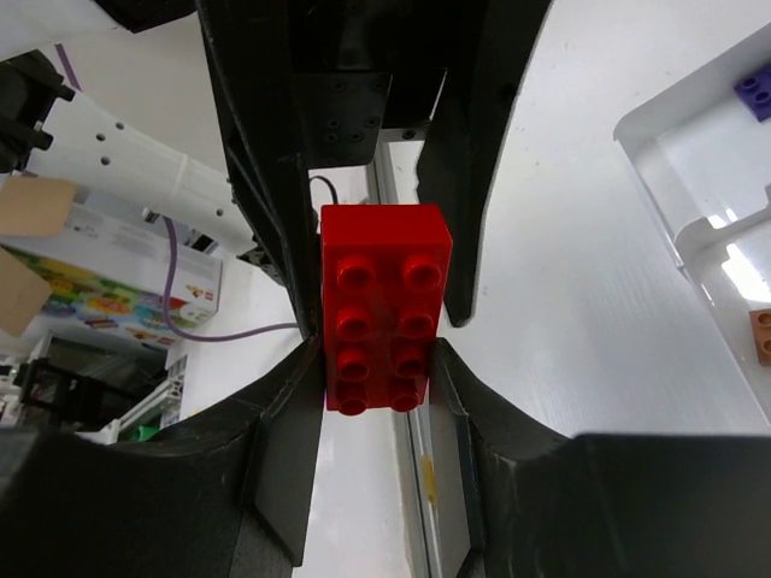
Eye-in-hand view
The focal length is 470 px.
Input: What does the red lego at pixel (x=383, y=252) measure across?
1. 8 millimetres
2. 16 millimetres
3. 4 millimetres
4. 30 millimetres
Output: 4
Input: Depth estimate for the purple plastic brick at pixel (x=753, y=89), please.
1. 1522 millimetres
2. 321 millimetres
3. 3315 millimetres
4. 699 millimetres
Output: 2
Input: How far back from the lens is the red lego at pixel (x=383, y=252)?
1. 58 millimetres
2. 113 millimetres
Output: 2
